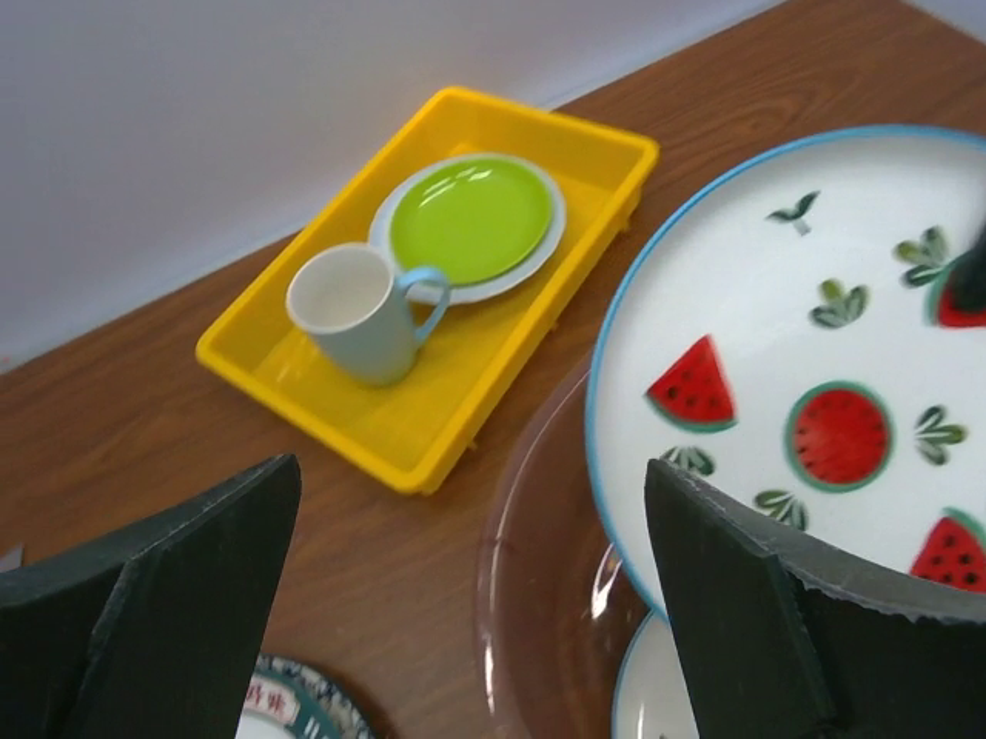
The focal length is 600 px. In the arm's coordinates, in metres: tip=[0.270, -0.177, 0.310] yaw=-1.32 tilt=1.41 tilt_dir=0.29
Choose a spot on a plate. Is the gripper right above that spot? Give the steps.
Plate: pixel (786, 353)
Going straight down, the gripper lands at: (567, 646)
Gap right in the picture ≈ 0.104 m
Gap up in the picture ≈ 0.067 m
Picture right, in the arm's axes = (cos(yaw), sin(yaw)) = (cos(-1.32), sin(-1.32)) = (0.248, -0.969)
Picture up, in the arm's axes = (-sin(yaw), cos(yaw)) = (0.969, 0.248)
Move = gap right × picture right + gap up × picture up = 0.104 × (0.248, -0.969) + 0.067 × (0.969, 0.248) = (0.091, -0.084) m
New position = tip + move = (0.270, -0.177) + (0.091, -0.084) = (0.361, -0.261) m
Length of the move = √(0.091² + (-0.084)²) = 0.124 m
Lined up (within 0.02 m)? 0.124 ≥ 0.02, so no
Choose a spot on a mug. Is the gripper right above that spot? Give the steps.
Mug: pixel (347, 299)
Going straight down, the gripper lands at: (567, 646)
Gap right in the picture ≈ -0.153 m
Gap up in the picture ≈ 0.246 m
Picture right, in the arm's axes = (cos(yaw), sin(yaw)) = (cos(-1.32), sin(-1.32)) = (0.248, -0.969)
Picture up, in the arm's axes = (-sin(yaw), cos(yaw)) = (0.969, 0.248)
Move = gap right × picture right + gap up × picture up = -0.153 × (0.248, -0.969) + 0.246 × (0.969, 0.248) = (0.200, 0.209) m
New position = tip + move = (0.270, -0.177) + (0.200, 0.209) = (0.470, 0.032) m
Length of the move = √(0.200² + 0.209²) = 0.289 m
Lined up (within 0.02 m)? 0.289 ≥ 0.02, so no
